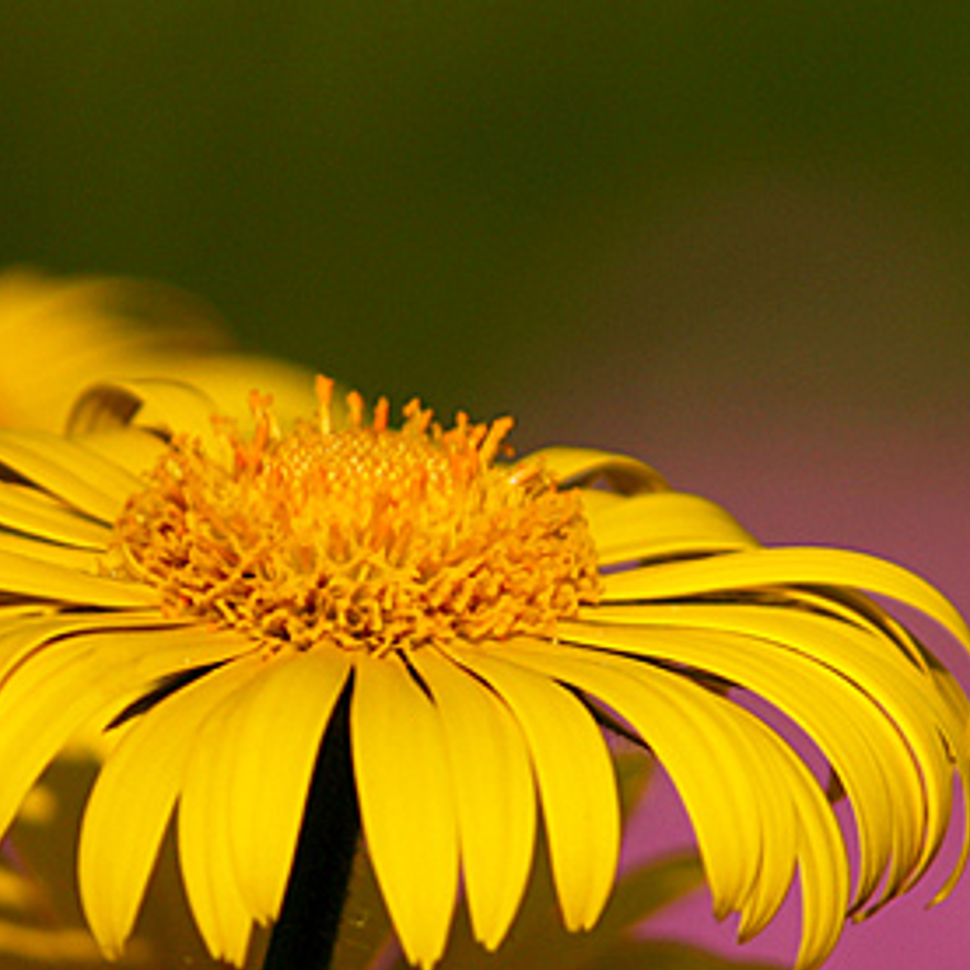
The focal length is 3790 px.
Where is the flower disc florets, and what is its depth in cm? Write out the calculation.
Location: (358, 534)
Endpoints: (117, 520), (593, 548)
Size in the image = √((593 − 117)² + (548 − 520)²) = 477 px
Real size ≈ 2.0 cm
Depth = focal length × real size / size in the image = 3790 × 2.0 / 477 = 15.9 cm
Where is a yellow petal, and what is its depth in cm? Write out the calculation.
Location: (407, 807)
Endpoints: (383, 660), (432, 964)
Size in the image = √((432 − 383)² + (964 − 660)²) = 308 px
Real size ≈ 1.2 cm
Depth = focal length × real size / size in the image = 3790 × 1.2 / 308 = 14.8 cm
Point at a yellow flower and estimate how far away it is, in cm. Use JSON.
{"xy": [369, 639], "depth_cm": 15.5}
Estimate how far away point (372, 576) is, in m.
0.157
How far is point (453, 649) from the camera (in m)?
0.154
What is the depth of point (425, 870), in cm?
14.1
